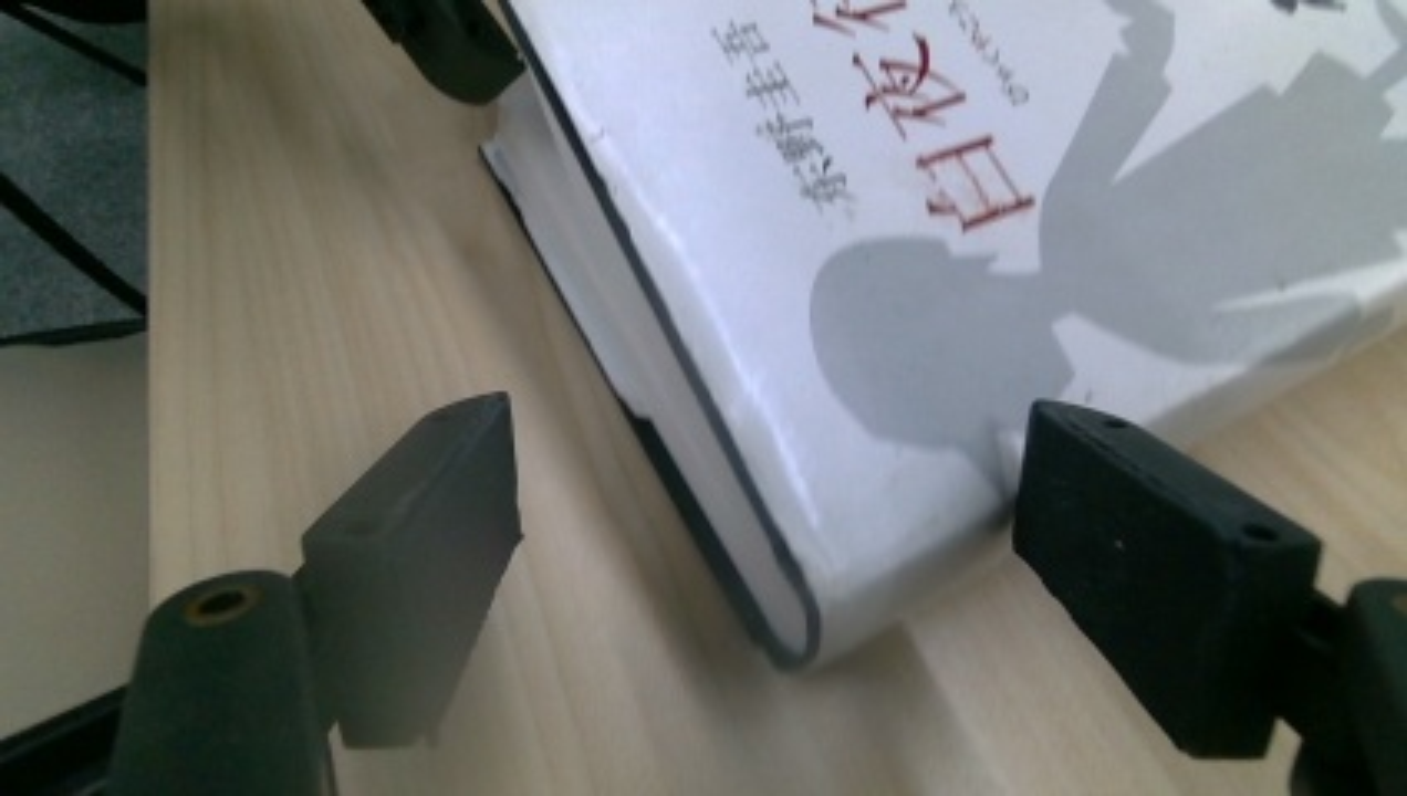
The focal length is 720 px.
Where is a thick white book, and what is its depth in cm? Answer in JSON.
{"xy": [907, 213], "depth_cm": 9.8}
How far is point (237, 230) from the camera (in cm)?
17.2
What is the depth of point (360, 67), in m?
0.21
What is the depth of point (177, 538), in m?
0.13
